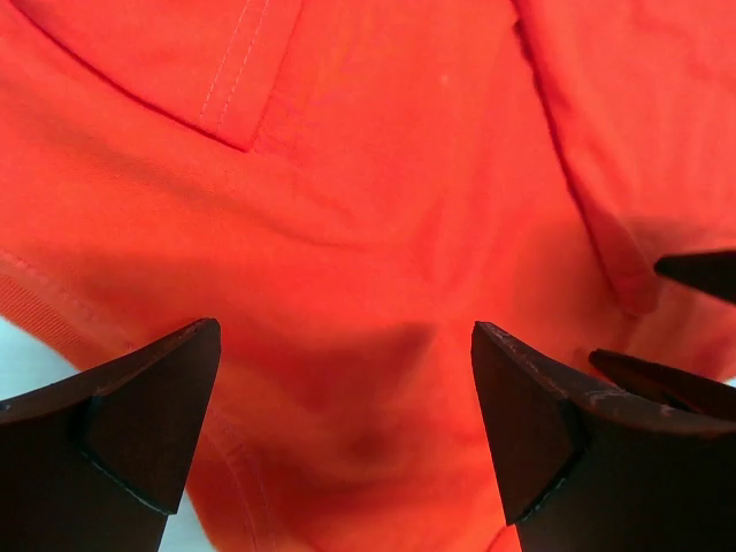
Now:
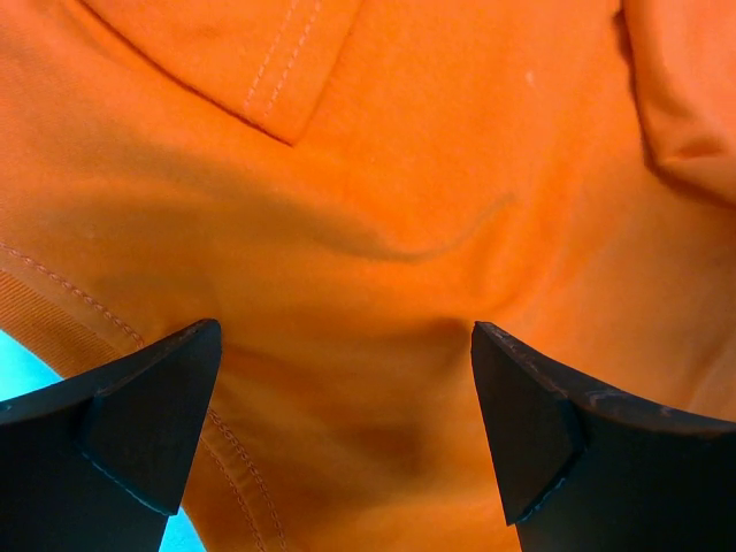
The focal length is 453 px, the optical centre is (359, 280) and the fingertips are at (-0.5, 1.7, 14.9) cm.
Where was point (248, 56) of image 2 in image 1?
[200, 76]
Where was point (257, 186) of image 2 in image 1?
[217, 189]
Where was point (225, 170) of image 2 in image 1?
[188, 176]
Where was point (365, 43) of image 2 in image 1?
[300, 60]
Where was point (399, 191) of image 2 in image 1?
[342, 186]
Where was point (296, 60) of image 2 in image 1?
[241, 76]
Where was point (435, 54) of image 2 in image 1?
[361, 66]
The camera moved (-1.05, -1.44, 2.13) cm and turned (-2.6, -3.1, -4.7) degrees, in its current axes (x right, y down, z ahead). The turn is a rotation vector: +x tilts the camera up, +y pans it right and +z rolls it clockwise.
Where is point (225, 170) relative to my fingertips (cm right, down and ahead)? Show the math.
Match in image 1: (188, 176)
Lens distortion: small
Without the rotation = (188, 176) rotated by (2.6, 3.1, 4.7) degrees = (223, 144)
Disparity in y = 144 - 170 = -26 px
Pixels from centre = 144 - 280 = -136 px
Depth = (focal length * move down - pixels from centre * move ahead) / disparity = (453 * (-1.44) - (-136) * 2.13) / (-26) = (-652.32 - (-289.68)) / (-26) = -362.64 / (-26) = 13.9 cm
Right of the camera = (x - centre x) * depth / focal length = (225 - 359) * 13.9 / 453 = -4.1 cm
Down from the camera = (y - centre y) * depth / focal length = (170 - 280) * 13.9 / 453 = -3.4 cm
Offset = (right, down, depth) - fingertips = (-4.1, -3.4, 13.9) - (-0.5, 1.7, 14.9) = (-3.6, -5.1, -1.0) cm
Would closing now pinch that exact spot? no
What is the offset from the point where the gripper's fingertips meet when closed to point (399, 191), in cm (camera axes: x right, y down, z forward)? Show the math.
Match in image 1: (342, 186)
Lens distortion: small
Without the rotation = (342, 186) rotated by (2.6, 3.1, 4.7) degrees = (375, 164)
Disparity in y = 164 - 191 = -27 px
Pixels from centre = 164 - 280 = -116 px
Depth = (focal length * move down - pixels from centre * move ahead) / disparity = (453 * (-1.44) - (-116) * 2.13) / (-27) = (-652.32 - (-247.08)) / (-27) = -405.24 / (-27) = 15.0 cm
Right of the camera = (x - centre x) * depth / focal length = (399 - 359) * 15.0 / 453 = 1.3 cm
Down from the camera = (y - centre y) * depth / focal length = (191 - 280) * 15.0 / 453 = -2.9 cm
Offset = (right, down, depth) - fingertips = (1.3, -2.9, 15.0) - (-0.5, 1.7, 14.9) = (1.8, -4.6, 0.1) cm
Would closing now pinch that exact spot? no
